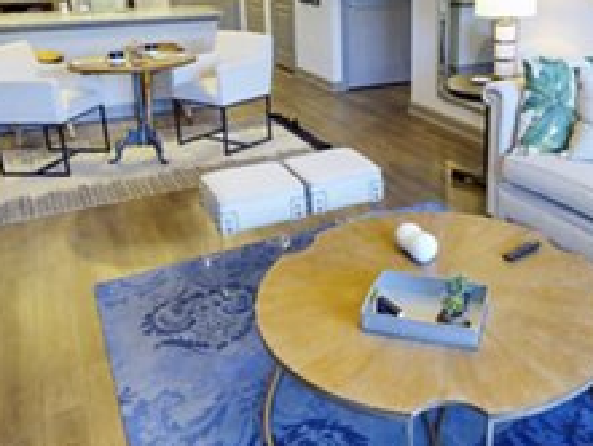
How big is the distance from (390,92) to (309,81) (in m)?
1.02

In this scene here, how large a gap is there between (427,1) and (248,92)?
167cm

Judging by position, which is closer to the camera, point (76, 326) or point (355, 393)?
point (355, 393)

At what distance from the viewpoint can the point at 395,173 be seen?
413 cm

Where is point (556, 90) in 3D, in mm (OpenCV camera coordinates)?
(1283, -648, 2892)

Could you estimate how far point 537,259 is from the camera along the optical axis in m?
1.99

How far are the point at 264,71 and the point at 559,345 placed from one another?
3.59 meters

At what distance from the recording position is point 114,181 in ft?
14.1

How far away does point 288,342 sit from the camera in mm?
1727

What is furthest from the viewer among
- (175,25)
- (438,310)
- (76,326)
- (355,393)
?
(175,25)

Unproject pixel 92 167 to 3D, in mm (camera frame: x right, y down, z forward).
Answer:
(-1335, -403, 4600)

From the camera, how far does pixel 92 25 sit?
17.4 feet

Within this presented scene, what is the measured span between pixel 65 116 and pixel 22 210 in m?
0.76

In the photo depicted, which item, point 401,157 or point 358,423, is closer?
point 358,423

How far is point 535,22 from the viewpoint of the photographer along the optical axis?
12.8 feet

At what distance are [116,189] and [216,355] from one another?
1.99m

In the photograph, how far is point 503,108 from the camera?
3067 millimetres

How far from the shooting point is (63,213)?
3.89 meters

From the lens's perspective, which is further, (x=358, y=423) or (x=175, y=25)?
(x=175, y=25)

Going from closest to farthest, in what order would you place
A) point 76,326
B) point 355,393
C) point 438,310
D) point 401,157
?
point 355,393, point 438,310, point 76,326, point 401,157

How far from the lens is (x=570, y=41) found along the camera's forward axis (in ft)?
11.9

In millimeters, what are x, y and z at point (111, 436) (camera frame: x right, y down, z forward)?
(-547, 648, 2209)

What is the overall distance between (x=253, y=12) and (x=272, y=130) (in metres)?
4.01
